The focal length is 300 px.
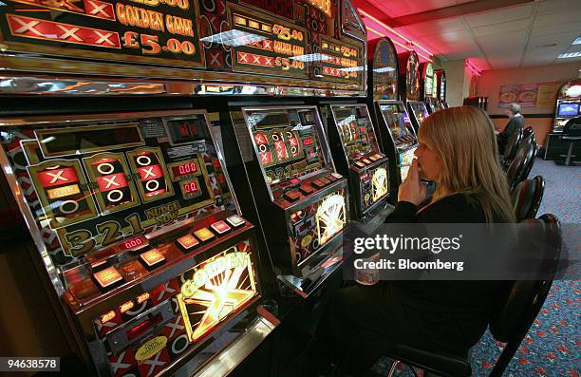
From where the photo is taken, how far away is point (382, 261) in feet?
4.86

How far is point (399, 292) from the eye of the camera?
1325 mm

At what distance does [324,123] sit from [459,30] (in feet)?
18.0

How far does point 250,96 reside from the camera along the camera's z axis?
160 cm

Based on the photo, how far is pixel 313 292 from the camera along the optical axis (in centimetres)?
156

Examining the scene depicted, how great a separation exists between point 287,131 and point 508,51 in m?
9.78

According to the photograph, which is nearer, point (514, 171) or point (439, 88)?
point (514, 171)

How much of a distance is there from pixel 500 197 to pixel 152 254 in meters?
1.38

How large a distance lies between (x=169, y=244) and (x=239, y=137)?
679mm

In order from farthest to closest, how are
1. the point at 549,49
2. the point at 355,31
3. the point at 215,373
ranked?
the point at 549,49
the point at 355,31
the point at 215,373

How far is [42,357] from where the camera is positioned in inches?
43.1

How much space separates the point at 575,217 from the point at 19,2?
231 inches

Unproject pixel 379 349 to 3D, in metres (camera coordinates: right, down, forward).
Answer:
(0.37, 0.67, 1.23)

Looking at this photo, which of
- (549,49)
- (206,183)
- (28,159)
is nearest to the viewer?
(28,159)

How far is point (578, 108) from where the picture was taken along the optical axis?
980 centimetres

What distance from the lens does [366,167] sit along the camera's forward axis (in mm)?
2363

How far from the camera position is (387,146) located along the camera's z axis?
3.12 metres

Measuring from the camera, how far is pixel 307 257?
63.4 inches

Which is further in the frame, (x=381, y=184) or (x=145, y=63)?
(x=381, y=184)

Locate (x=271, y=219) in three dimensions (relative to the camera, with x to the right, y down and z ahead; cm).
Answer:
(-10, 16, 153)

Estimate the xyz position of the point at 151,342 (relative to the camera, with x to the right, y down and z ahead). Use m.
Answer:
(-0.43, 0.47, 0.91)

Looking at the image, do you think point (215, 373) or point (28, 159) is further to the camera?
point (215, 373)

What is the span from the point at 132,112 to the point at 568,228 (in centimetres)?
500
